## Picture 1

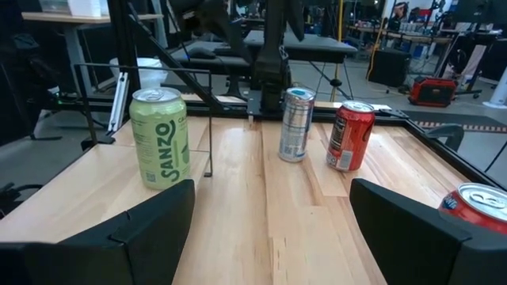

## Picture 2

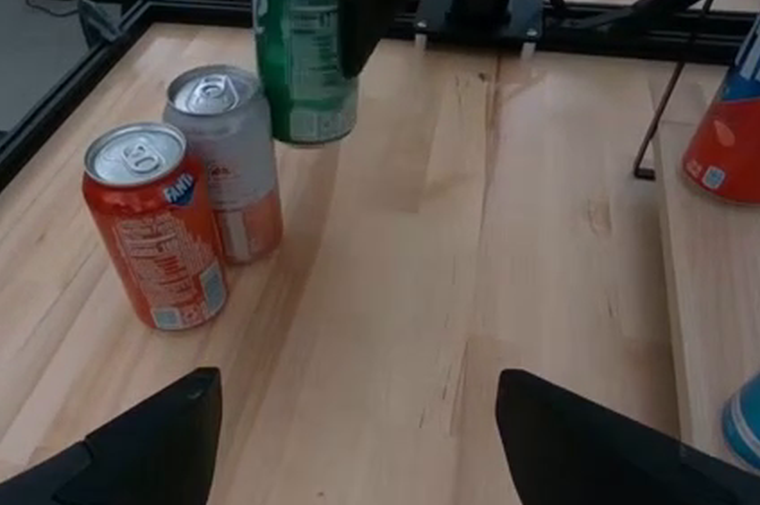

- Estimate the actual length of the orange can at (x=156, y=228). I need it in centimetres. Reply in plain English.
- The real-world length of the orange can at (x=156, y=228) comes to approximately 12.4 centimetres.
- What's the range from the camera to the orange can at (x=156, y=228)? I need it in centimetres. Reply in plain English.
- The z-distance from the camera to the orange can at (x=156, y=228) is 30.3 centimetres.
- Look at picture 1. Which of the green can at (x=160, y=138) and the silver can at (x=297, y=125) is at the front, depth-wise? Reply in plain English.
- Comparing the green can at (x=160, y=138) with the silver can at (x=297, y=125), the nearer to the camera is the green can.
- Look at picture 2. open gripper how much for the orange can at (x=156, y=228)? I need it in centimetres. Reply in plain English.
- Width-wise, the orange can at (x=156, y=228) comes in at 6.2 centimetres.
